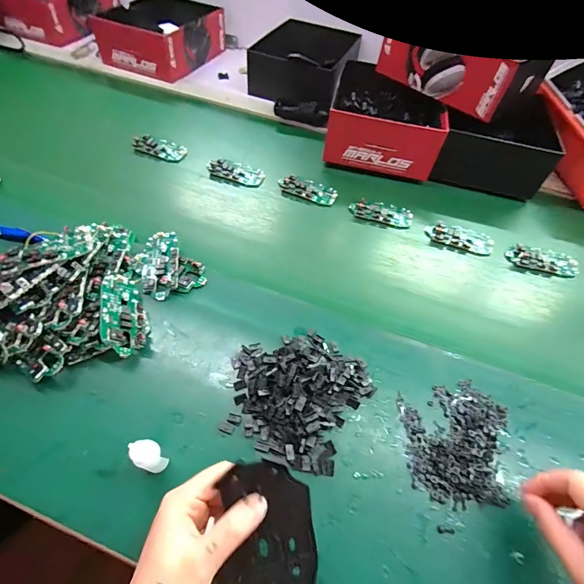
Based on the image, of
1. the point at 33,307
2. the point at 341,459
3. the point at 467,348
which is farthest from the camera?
the point at 467,348

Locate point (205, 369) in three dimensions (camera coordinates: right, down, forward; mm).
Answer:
(-95, 86, 388)

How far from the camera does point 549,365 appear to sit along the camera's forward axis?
42.8cm

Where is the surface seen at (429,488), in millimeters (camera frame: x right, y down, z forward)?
(130, 187, 335)

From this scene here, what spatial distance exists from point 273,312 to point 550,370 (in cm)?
34.2

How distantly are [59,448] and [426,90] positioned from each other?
0.736 metres

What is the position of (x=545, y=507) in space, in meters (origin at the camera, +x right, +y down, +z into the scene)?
(0.204, 0.173, 0.283)

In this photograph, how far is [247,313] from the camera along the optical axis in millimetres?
437

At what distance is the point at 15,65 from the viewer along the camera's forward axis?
774mm

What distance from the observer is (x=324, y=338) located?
16.37 inches

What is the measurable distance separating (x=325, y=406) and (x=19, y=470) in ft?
0.967

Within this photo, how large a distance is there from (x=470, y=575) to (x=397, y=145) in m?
0.558

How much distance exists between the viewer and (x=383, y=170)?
607 millimetres

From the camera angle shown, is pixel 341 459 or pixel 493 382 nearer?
pixel 341 459

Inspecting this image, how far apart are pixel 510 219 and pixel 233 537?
2.110ft

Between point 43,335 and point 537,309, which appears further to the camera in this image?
point 537,309

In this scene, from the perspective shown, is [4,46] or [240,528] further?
[4,46]

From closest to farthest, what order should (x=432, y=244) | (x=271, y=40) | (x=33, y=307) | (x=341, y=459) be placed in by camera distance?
(x=341, y=459) < (x=33, y=307) < (x=432, y=244) < (x=271, y=40)

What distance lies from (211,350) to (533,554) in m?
0.358

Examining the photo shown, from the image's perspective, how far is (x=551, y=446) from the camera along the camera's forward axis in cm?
36.1

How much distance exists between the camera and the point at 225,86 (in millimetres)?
791

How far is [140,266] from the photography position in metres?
0.459

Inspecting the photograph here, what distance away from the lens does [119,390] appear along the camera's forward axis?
372 mm
